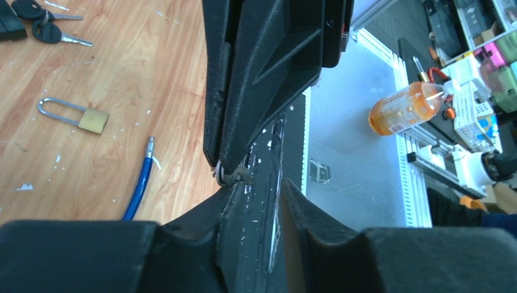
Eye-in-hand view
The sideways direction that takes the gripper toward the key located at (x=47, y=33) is left.
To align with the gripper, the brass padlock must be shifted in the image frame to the right.
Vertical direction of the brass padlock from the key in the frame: down
